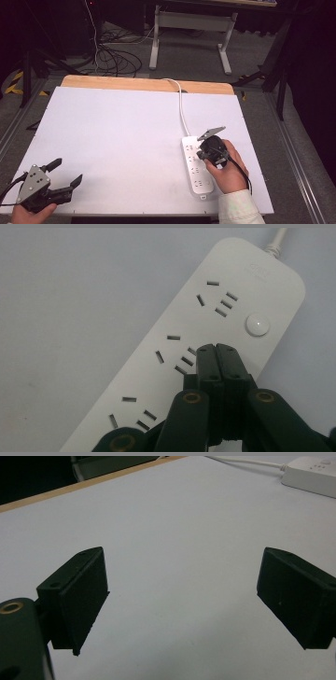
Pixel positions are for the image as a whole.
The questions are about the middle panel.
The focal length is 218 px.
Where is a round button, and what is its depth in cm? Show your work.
Pixel: (257, 324)
Edges: (246, 320), (266, 331)
Apparent size = √((266 − 246)² + (331 − 320)²) = 23 px
True size ≈ 1.4 cm
Depth = focal length × true size ÷ apparent size = 218 × 1.4 ÷ 23 = 13.3 cm
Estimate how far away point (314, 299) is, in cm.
17.1
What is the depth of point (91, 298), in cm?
16.0
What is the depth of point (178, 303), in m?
0.131
